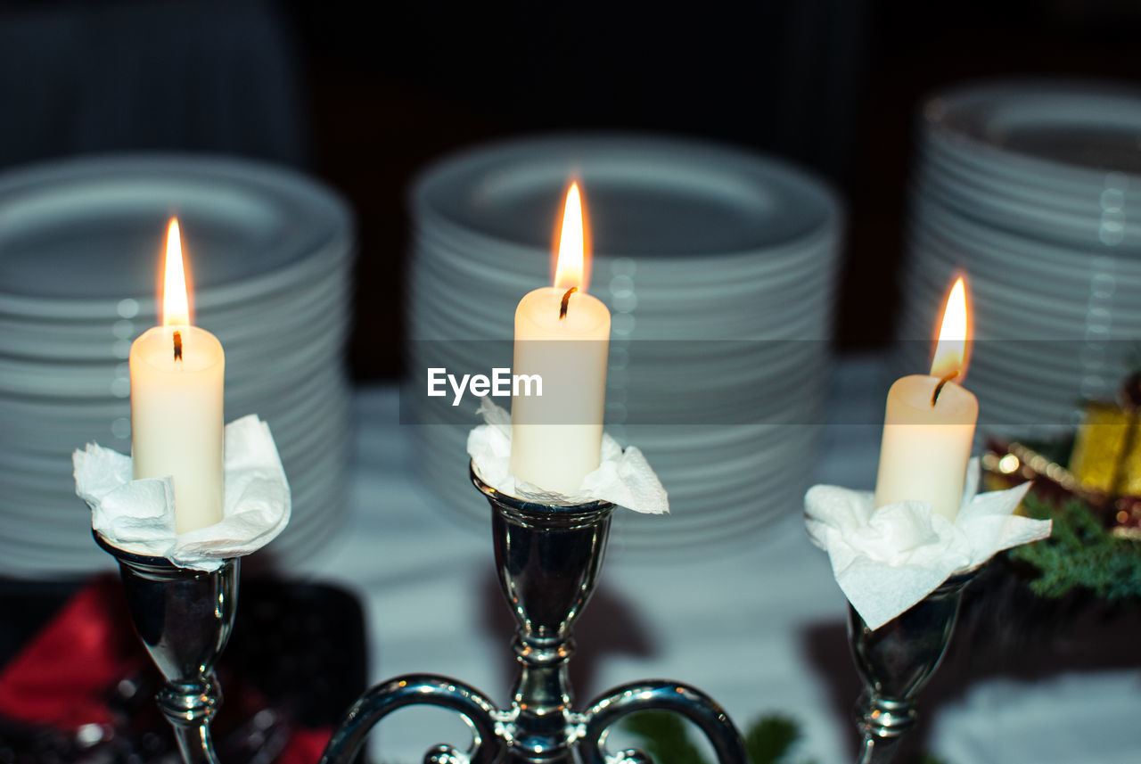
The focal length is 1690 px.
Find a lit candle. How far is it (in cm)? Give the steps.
Pixel: (180, 403)
Opposite edges: (171, 220), (190, 528)
Size in pixels = √((190 − 171)² + (528 − 220)²) = 309 px
Actual size ≈ 8.0 cm
Depth = focal length × actual size / size in pixels = 1690 × 8.0 / 309 = 43.8 cm
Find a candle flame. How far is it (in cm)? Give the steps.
Pixel: (573, 244)
Opposite edges: (570, 287), (574, 183)
Size in pixels = √((574 − 570)² + (287 − 183)²) = 104 px
Actual size ≈ 2.8 cm
Depth = focal length × actual size / size in pixels = 1690 × 2.8 / 104 = 45.5 cm
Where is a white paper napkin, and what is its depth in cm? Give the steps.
Pixel: (909, 540)
Opposite edges: (814, 543), (1048, 522)
Size in pixels = √((1048 − 814)² + (543 − 522)²) = 235 px
Actual size ≈ 6.2 cm
Depth = focal length × actual size / size in pixels = 1690 × 6.2 / 235 = 44.6 cm
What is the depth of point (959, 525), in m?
0.451
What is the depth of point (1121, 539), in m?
0.610
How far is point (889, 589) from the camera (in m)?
0.435
